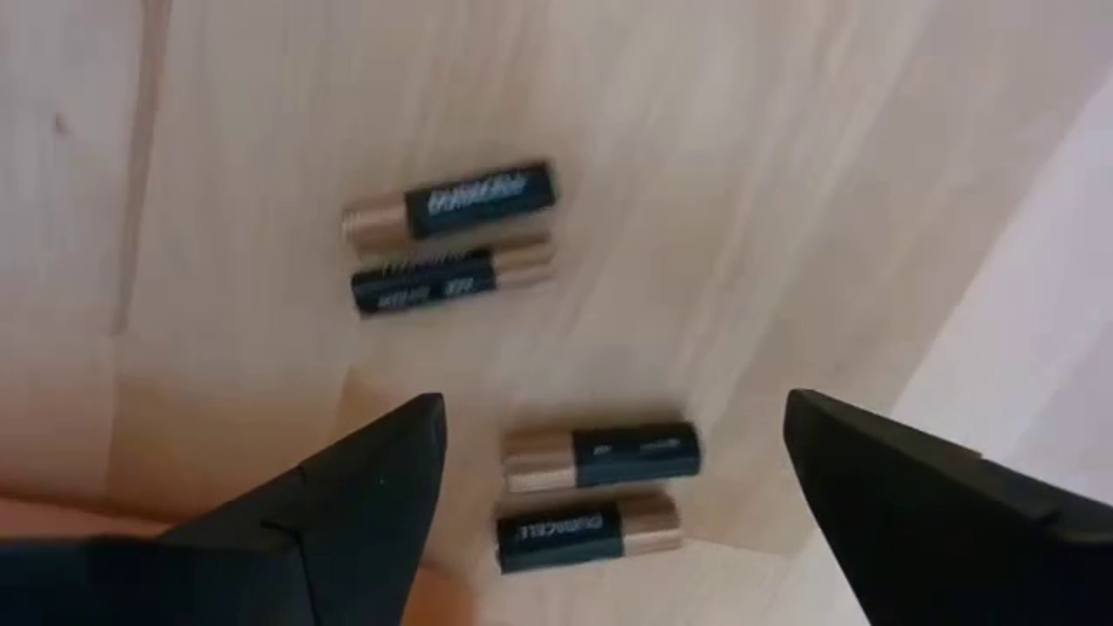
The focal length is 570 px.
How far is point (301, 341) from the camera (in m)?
0.125
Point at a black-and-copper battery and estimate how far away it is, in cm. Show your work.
Pixel: (628, 527)
Endpoints: (497, 547), (678, 520)
Size in the image = √((678 − 497)² + (547 − 520)²) = 183 px
Actual size ≈ 4.6 cm
Distance from the camera = focal length × actual size ÷ size in the image = 570 × 4.6 ÷ 183 = 14.3 cm
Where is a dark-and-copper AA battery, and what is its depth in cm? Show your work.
Pixel: (446, 207)
Endpoints: (342, 232), (554, 183)
Size in the image = √((554 − 342)² + (232 − 183)²) = 218 px
Actual size ≈ 4.3 cm
Distance from the camera = focal length × actual size ÷ size in the image = 570 × 4.3 ÷ 218 = 11.2 cm
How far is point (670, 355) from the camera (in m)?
0.137
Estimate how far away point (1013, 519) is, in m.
0.062
